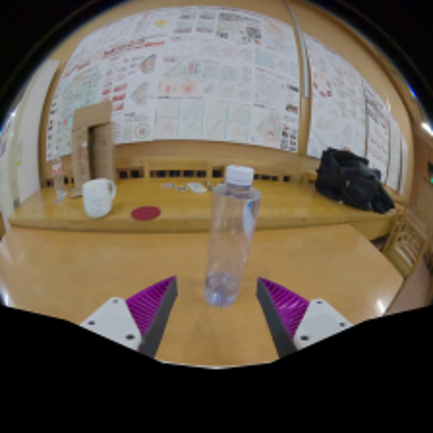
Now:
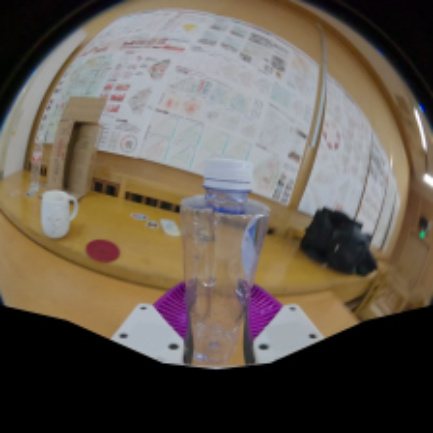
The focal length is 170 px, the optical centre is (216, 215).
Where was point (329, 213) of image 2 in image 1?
[334, 152]
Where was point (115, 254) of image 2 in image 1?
[156, 212]
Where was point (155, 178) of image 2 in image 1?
[173, 153]
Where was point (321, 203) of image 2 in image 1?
[327, 145]
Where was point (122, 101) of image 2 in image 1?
[124, 99]
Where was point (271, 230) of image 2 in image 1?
[287, 178]
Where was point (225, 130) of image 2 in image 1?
[223, 99]
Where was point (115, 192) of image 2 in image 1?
[139, 174]
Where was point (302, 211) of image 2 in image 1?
[311, 156]
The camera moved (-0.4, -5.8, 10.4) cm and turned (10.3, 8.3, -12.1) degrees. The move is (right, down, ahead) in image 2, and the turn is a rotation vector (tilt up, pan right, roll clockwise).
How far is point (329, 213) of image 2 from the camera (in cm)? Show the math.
In image 1: (334, 152)
Lens distortion: too large to triangulate
Depth ≈ 71.4 cm
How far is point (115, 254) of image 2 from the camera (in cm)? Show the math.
In image 1: (156, 212)
Lens distortion: too large to triangulate
Depth ≈ 32.9 cm
